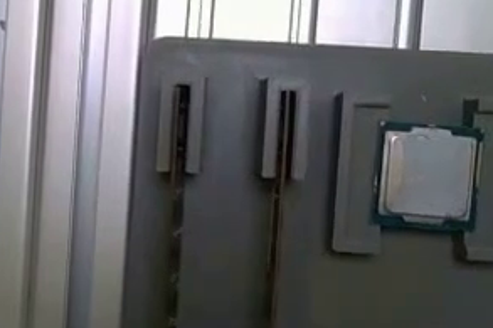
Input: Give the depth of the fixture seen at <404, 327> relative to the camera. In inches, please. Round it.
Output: about 10 inches
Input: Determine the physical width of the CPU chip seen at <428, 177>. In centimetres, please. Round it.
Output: about 3 centimetres
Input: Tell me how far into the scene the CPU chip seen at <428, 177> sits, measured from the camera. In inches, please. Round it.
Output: about 9 inches
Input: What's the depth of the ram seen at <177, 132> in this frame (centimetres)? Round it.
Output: about 23 centimetres
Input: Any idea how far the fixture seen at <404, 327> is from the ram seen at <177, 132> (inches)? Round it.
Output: about 4 inches
